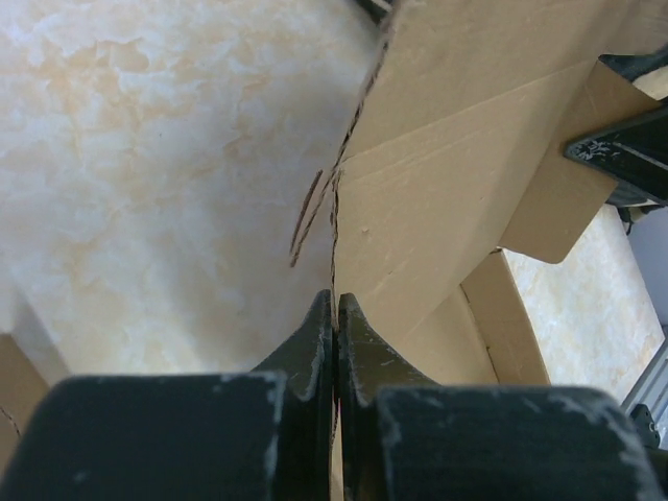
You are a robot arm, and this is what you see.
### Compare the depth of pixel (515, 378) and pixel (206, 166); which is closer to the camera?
pixel (206, 166)

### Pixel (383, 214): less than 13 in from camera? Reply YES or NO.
YES

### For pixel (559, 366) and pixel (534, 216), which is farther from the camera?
Pixel (559, 366) is farther.

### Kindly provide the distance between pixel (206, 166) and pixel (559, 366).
Just about 20.1 in.

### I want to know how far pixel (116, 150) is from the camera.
Close to 12.1 in.

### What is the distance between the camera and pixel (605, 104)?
It's 11.0 in away.

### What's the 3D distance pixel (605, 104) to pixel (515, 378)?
My estimate is 12.1 in.

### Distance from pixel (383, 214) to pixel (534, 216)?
Just about 8.9 in.

